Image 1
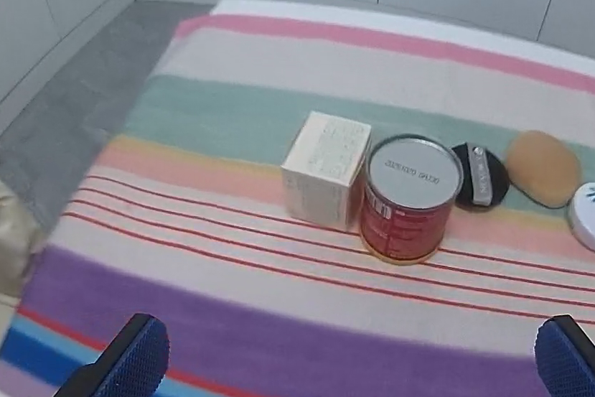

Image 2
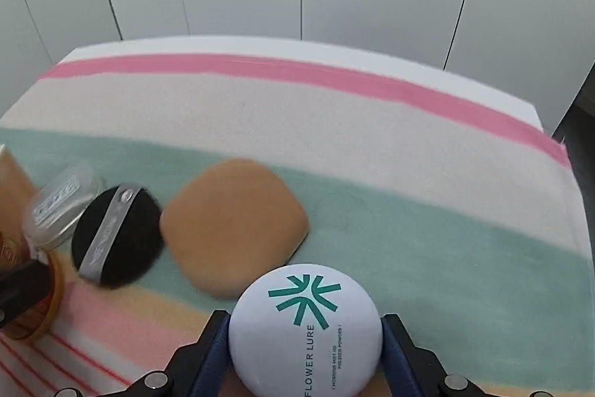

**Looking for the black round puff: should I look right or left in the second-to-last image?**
Right.

